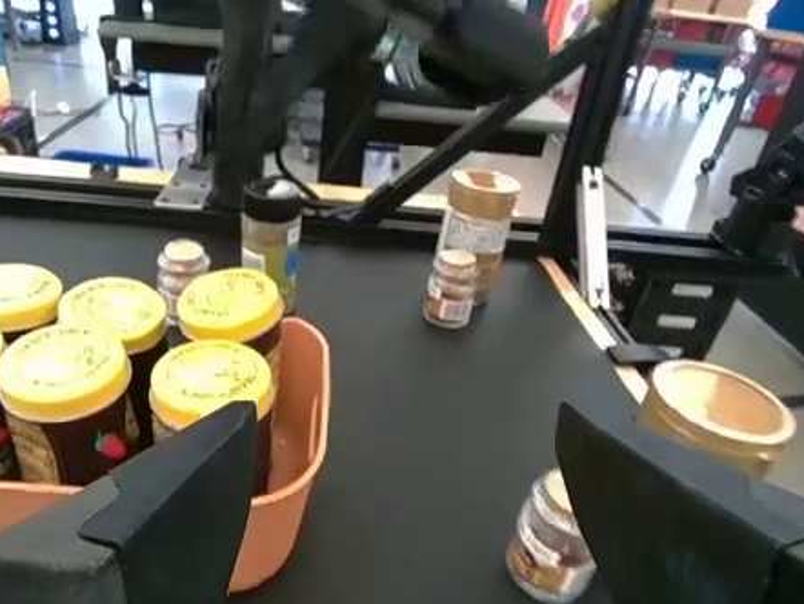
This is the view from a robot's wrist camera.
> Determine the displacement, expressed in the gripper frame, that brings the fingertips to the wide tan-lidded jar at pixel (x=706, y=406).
It's 146 mm right, 63 mm down and 136 mm forward.
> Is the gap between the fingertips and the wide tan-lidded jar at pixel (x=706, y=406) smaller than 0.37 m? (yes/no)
Yes.
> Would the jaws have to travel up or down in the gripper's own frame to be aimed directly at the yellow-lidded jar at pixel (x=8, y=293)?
In the end effector's frame, the vertical direction toward the yellow-lidded jar at pixel (x=8, y=293) is down.
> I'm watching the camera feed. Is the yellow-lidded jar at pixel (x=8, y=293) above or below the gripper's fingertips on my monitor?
The yellow-lidded jar at pixel (x=8, y=293) appears above the gripper's fingertips in the image.
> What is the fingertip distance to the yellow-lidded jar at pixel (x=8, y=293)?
It measures 239 mm.
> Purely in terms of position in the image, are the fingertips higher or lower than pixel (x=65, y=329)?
In the image, the fingertips appear lower than pixel (x=65, y=329).
